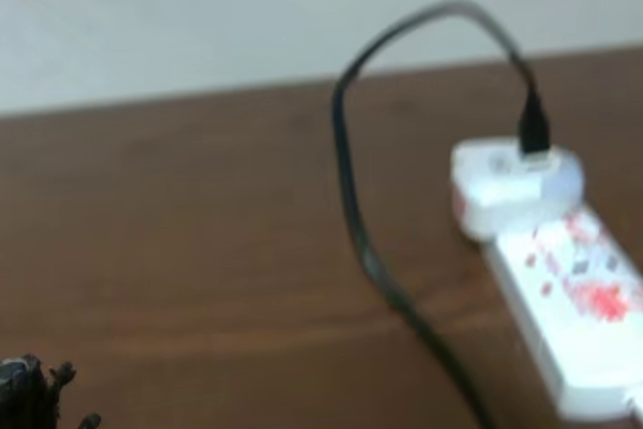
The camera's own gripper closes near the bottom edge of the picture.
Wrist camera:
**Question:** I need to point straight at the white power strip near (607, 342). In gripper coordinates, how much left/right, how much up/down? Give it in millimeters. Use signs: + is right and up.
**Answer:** (115, -108)

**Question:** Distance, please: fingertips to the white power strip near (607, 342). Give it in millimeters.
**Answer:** 219

